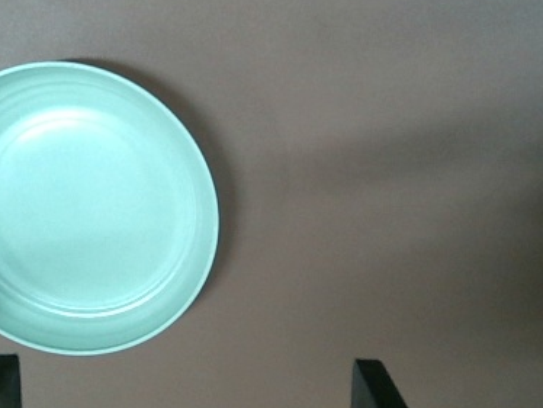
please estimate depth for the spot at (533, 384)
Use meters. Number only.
0.436
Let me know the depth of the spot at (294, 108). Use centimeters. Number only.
36.5
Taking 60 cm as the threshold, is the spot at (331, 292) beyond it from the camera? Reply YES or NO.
NO
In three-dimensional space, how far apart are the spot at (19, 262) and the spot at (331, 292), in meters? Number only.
0.222
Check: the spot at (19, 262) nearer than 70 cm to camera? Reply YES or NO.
YES
